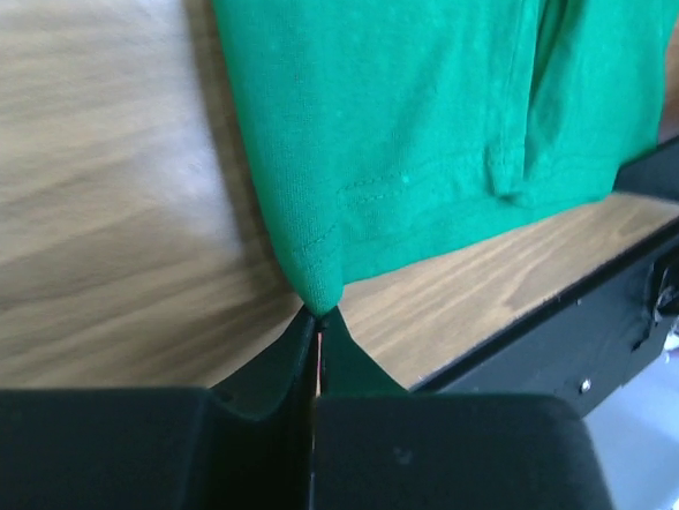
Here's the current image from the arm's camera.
What depth would a depth sensor at the camera report for the spot at (587,114)? In inches, please. Round it. Leave out the unit.
8
What's the depth of the spot at (542,1) in this frame? In inches, please. Round it. Leave out the unit.
7
quick q: the spot at (544,79) under 5.6 inches from the cam?
nope
In this image, which is closer: the spot at (284,347) or the spot at (487,298)?
spot at (284,347)
How much distance separates the camera from the spot at (24,319)? In inches, please. Round it. Leave out the unit.
4
